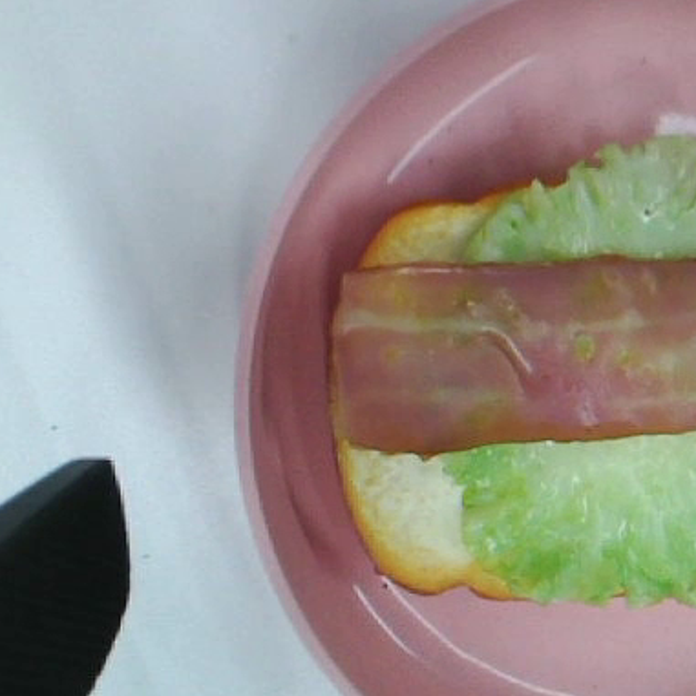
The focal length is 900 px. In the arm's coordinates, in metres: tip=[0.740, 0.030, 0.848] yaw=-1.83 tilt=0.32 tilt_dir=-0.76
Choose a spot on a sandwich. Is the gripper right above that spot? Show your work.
Sandwich: pixel (596, 373)
Where the gripper would land: (395, 384)
Offset right in the picture ≈ 0.047 m
Offset up in the picture ≈ 0.002 m
Picture right, in the arm's axes = (cos(yaw), sin(yaw)) = (cos(-1.83), sin(-1.83)) = (-0.256, -0.967)
Picture up, in the arm's axes = (-sin(yaw), cos(yaw)) = (0.967, -0.256)
Move = offset right × picture right + offset up × picture up = 0.047 × (-0.256, -0.967) + 0.002 × (0.967, -0.256) = (-0.010, -0.046) m
Target = tip + move = (0.740, 0.030) + (-0.010, -0.046) = (0.730, -0.016) m
Distance to move = √((-0.010)² + (-0.046)²) = 0.047 m
Lined up (within 0.02 m)? 0.047 ≥ 0.02, so no
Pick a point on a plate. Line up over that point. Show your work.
Plate: pixel (583, 59)
Where the gripper would land: (395, 384)
Offset right in the picture ≈ 0.047 m
Offset up in the picture ≈ 0.079 m
Picture right, in the arm's axes = (cos(yaw), sin(yaw)) = (cos(-1.83), sin(-1.83)) = (-0.256, -0.967)
Picture up, in the arm's axes = (-sin(yaw), cos(yaw)) = (0.967, -0.256)
Move = offset right × picture right + offset up × picture up = 0.047 × (-0.256, -0.967) + 0.079 × (0.967, -0.256) = (0.064, -0.066) m
Target = tip + move = (0.740, 0.030) + (0.064, -0.066) = (0.804, -0.036) m
Distance to move = √(0.064² + (-0.066)²) = 0.092 m
Lined up to begin with (within 0.02 m)? 0.092 ≥ 0.02, so no
